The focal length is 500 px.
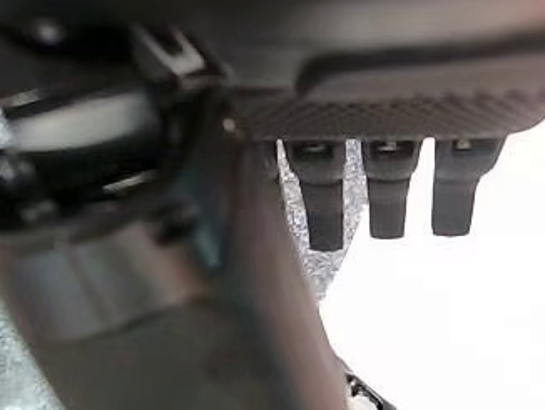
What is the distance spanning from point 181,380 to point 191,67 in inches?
1.46

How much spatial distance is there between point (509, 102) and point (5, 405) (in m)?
0.934

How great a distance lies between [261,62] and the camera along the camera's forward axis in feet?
0.183

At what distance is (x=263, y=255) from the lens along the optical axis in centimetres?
6.6

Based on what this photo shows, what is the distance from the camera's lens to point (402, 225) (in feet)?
0.524

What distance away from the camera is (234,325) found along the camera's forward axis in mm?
63

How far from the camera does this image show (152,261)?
57 mm

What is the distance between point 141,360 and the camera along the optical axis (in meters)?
0.061

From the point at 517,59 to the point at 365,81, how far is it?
0.052ft

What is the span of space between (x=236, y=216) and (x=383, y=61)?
24mm

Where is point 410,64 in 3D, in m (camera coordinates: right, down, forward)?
(0.014, -0.014, 0.053)

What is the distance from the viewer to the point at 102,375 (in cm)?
6.1

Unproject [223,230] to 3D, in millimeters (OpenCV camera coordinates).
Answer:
(-6, 3, 60)

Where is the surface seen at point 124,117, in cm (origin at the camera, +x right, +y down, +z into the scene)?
(-1.6, -0.9, 5.9)

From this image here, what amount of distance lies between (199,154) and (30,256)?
21 mm

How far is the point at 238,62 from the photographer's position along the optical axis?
5.6 centimetres

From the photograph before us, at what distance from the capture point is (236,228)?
0.204 ft
